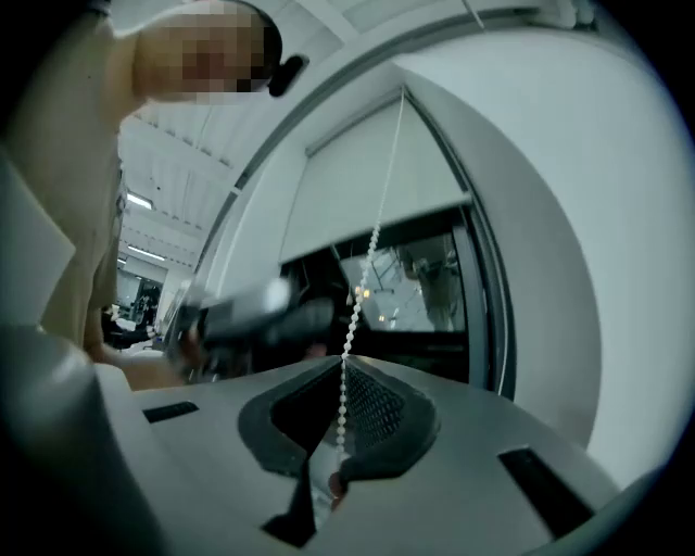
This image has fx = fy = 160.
1. Depth estimate for the spot at pixel (328, 162), please. No need to be exact. Say it as you would aloud.
Thirty-three inches
2. Tell me the distance between the camera and the spot at pixel (480, 216). No need to be exact. Say it as you would aloud.
Eleven inches
3. closer to camera: the spot at pixel (293, 203) or the spot at pixel (344, 295)?
The spot at pixel (293, 203)
4. how much further back is the spot at pixel (256, 154) compared to the spot at pixel (489, 351)
No need to be exact. Say it as you would aloud.
Forty inches
5. how far away is the spot at pixel (380, 206) from the camera in this shot
No need to be exact. Say it as you would aloud.
Twenty inches
6. Q: distance between the spot at pixel (293, 203) and the spot at pixel (344, 295)? No need to be exact. Say it as you would aloud.
Twenty-five inches
